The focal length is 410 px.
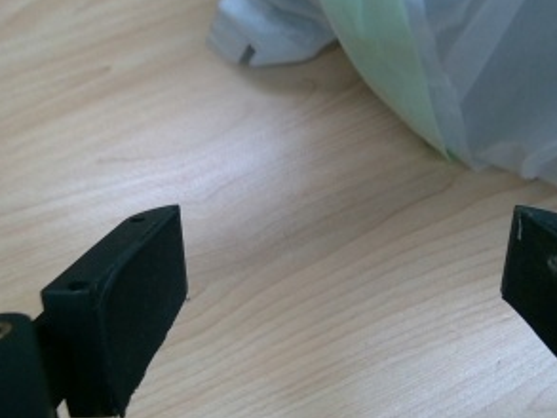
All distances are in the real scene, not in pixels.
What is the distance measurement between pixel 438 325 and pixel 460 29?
0.16 metres

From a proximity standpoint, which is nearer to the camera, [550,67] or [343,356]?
[550,67]

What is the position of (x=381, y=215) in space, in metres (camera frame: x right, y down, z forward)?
(0.061, 0.004, 0.240)

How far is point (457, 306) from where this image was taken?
227 mm

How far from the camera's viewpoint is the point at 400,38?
0.461ft

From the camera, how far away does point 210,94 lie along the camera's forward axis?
0.26 m

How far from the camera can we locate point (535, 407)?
8.45 inches

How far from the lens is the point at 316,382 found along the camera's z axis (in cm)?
22.4

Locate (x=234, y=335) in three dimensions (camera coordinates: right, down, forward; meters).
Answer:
(-0.024, 0.070, 0.231)

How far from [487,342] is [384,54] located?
16.9 centimetres

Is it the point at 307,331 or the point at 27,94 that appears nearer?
the point at 307,331

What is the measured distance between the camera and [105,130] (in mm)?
260

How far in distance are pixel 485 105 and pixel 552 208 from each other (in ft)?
0.35

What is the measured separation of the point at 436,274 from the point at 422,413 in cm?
7.5

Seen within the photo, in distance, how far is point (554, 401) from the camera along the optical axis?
0.704 ft

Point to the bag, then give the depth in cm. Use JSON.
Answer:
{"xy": [556, 92], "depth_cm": 14.9}

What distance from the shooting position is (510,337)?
0.22 m

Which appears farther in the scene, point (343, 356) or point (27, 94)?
point (27, 94)
